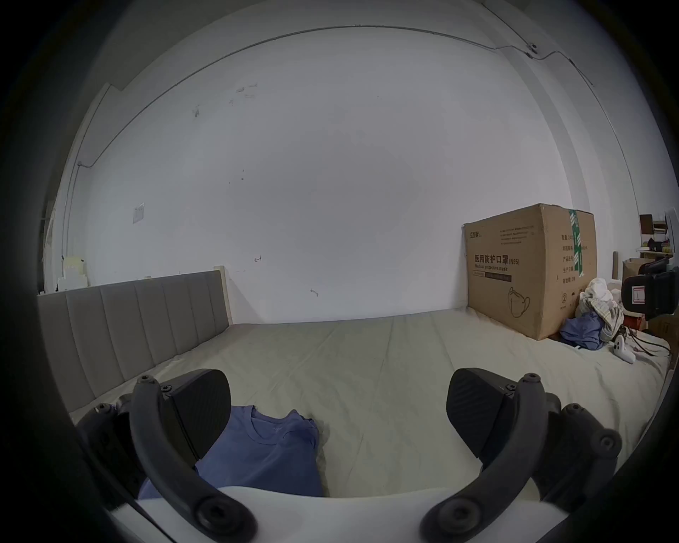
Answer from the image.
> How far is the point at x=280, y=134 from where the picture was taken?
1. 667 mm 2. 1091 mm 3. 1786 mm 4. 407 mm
2
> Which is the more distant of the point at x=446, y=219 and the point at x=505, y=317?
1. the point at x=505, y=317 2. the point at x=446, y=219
2
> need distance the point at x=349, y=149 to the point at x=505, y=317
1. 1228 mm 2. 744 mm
1
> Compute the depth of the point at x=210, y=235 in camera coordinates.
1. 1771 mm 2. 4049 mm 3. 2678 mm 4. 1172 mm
4
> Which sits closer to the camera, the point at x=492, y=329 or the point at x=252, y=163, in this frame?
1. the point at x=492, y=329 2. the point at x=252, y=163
1
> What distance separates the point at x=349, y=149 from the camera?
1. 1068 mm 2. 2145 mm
1
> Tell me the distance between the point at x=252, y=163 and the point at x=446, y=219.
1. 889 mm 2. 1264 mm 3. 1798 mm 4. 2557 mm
2
